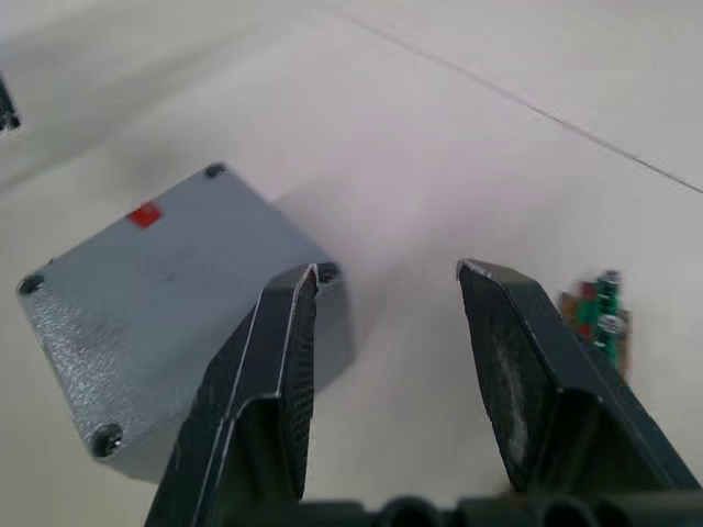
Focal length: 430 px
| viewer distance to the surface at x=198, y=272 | 13.0 centimetres |
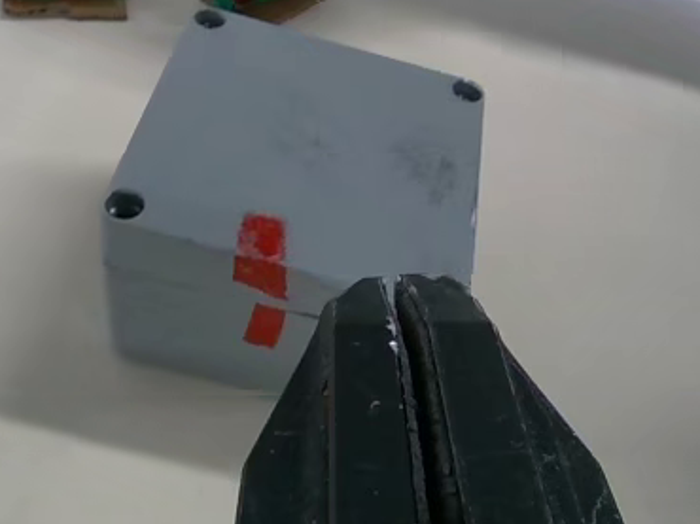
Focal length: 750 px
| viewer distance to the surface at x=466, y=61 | 27.6 centimetres |
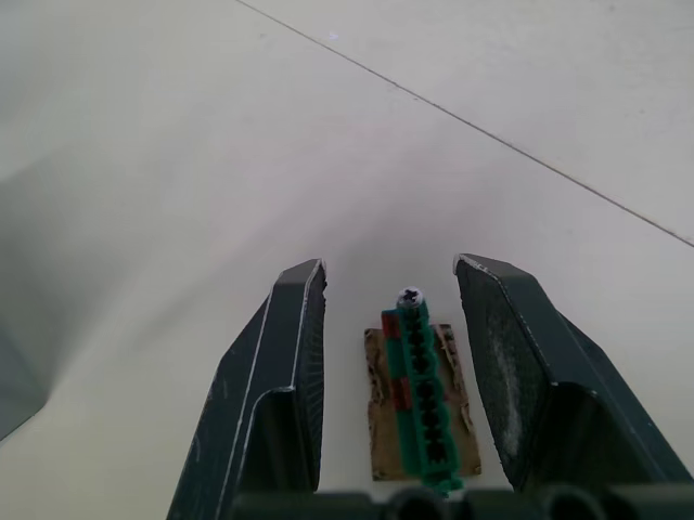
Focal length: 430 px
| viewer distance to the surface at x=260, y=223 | 15.2 centimetres |
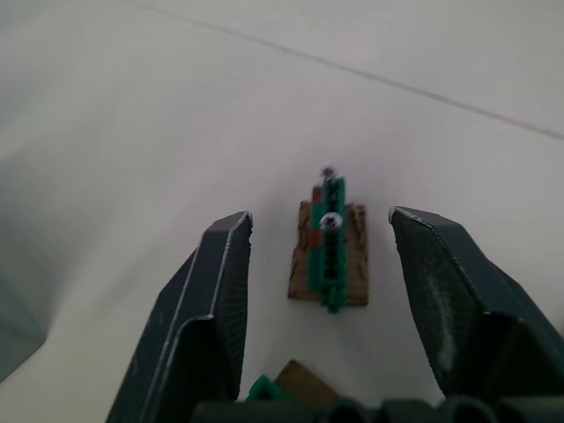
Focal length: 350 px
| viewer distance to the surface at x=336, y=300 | 11.2 centimetres |
